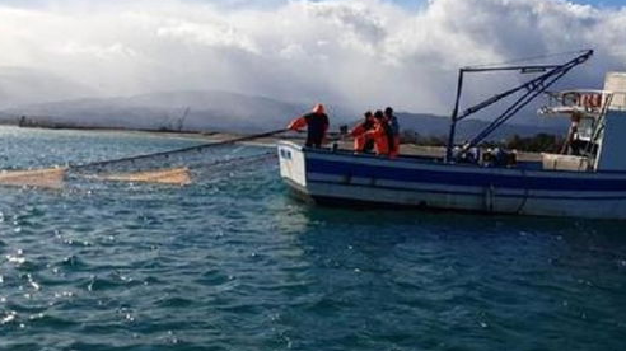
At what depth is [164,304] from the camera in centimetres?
1201

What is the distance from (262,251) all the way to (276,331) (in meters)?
6.93

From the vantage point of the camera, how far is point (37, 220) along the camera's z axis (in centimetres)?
2045

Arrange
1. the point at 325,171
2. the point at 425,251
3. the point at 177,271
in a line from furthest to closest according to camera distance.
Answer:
the point at 325,171 > the point at 425,251 > the point at 177,271

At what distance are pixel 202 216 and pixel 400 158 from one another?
7.69 m

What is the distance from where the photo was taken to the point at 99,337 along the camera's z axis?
10.0 metres

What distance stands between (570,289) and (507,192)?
12.6 m

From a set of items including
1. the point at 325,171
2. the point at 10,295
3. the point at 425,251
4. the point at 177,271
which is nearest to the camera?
the point at 10,295

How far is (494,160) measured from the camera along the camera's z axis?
29589mm

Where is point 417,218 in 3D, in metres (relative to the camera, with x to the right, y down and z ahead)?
(3.60, 1.46, 26.36)

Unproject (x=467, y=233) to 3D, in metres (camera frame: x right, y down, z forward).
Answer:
(4.72, 1.76, 23.45)

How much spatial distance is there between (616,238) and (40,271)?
59.7 ft

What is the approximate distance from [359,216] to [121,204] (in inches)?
308

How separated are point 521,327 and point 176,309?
5389mm

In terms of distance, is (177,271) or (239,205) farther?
(239,205)

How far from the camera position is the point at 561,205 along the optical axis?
2849cm

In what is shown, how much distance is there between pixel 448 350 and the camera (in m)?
10.6

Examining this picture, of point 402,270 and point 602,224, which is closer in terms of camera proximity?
point 402,270

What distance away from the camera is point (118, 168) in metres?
37.8

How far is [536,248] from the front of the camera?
21.4 meters

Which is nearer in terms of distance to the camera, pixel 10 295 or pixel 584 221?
pixel 10 295

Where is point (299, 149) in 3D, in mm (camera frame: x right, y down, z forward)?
(-466, -918, 26994)

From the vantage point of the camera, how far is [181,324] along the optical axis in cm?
1089
